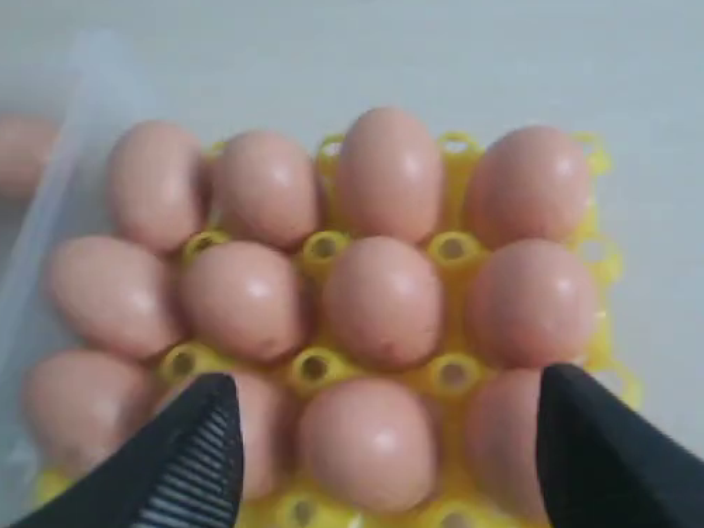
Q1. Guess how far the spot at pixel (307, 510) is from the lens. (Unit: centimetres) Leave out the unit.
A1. 21.3

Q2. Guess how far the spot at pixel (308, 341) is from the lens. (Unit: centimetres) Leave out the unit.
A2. 23.7

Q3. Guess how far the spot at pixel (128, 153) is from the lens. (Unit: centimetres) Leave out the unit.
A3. 27.3

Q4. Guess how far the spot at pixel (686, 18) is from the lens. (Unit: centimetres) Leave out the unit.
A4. 33.4

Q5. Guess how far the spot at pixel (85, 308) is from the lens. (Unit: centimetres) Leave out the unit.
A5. 24.6

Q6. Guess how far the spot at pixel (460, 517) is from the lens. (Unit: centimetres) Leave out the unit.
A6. 20.5

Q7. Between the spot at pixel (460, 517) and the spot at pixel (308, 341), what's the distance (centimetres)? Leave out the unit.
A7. 7.3

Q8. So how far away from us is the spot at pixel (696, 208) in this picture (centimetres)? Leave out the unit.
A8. 29.2

